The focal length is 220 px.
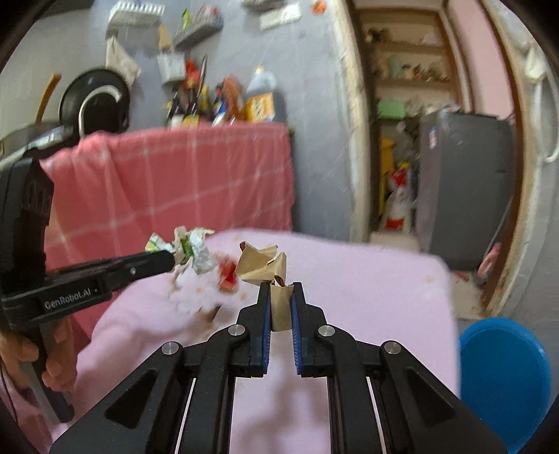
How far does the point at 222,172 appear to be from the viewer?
45.8 cm

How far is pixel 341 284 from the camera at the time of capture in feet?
0.85

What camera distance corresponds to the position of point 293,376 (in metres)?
0.15

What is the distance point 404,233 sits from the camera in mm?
1404

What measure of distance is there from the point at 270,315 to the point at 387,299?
0.18 m

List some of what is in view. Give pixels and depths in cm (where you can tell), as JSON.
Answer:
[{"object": "blue bin", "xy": [503, 381]}, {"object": "brown paper", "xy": [263, 266], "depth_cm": 13.3}]

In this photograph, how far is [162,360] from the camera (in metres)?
0.06

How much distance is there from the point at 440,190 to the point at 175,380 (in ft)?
3.74

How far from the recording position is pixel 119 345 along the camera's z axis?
17.5 cm

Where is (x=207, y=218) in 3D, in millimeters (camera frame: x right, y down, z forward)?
(-154, -32, 457)

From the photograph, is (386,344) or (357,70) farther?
(357,70)

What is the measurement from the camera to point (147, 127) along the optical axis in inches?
27.98

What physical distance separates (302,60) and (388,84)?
1.37m

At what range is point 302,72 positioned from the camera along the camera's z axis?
1.966 ft

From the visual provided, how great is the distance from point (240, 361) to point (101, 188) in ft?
1.04

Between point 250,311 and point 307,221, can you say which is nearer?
point 250,311

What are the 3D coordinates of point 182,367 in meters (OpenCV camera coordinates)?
(-0.034, 0.049, 0.061)

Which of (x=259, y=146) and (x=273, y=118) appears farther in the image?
(x=273, y=118)
